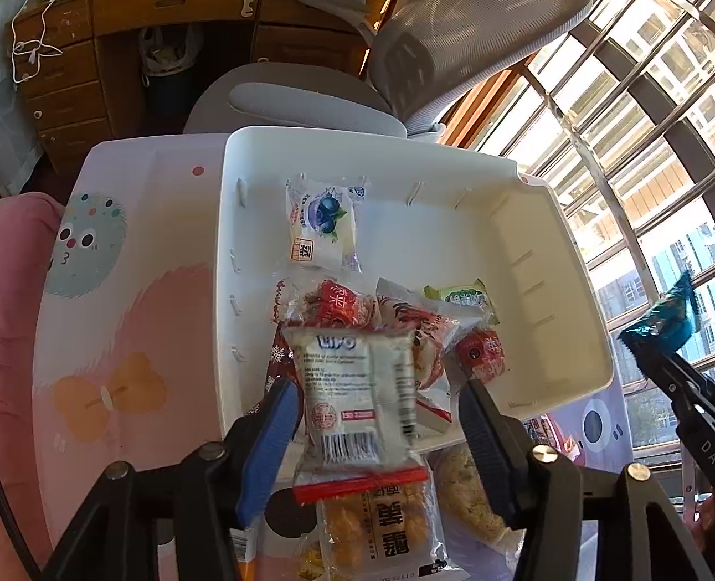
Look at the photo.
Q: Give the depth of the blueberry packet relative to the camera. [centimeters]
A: 27.4 centimetres
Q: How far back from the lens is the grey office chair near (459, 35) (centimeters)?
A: 45.2 centimetres
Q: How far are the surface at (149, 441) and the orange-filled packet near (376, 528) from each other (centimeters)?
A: 17.6 centimetres
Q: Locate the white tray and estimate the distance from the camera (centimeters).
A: (542, 257), 32.3 centimetres
